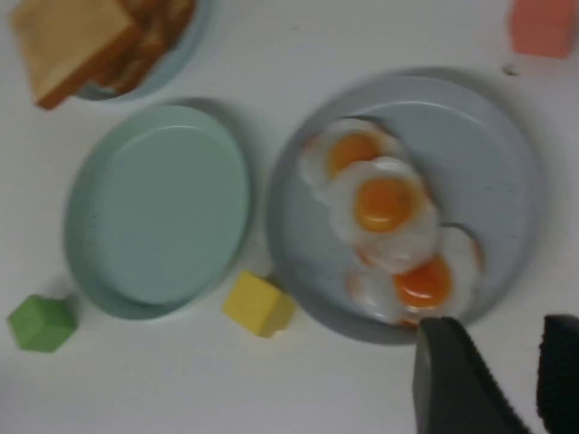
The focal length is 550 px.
Weighing the pale mint-green plate near <157, 210> against the fried egg near <353, 140> for camera distance, the nearer is the fried egg.
Weighing the yellow cube near <259, 306> against the green cube near <42, 323> for camera distance, the nearer is the yellow cube.
The camera is separated from the grey-blue plate near <463, 139> by thirty-seven centimetres.
A grasp on the yellow cube near <259, 306> requires a jaw opening of about five centimetres.
From the grey-blue plate near <463, 139> to the green cube near <42, 323> it is thirty-six centimetres.
